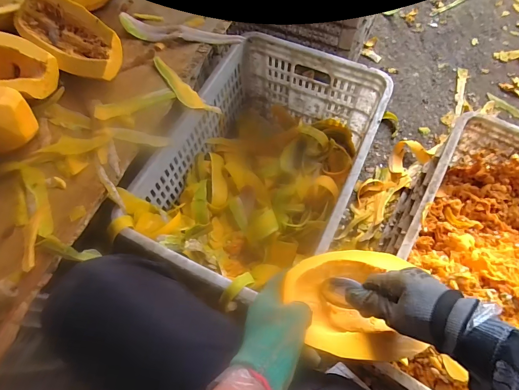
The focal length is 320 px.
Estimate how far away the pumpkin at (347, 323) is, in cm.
41.0
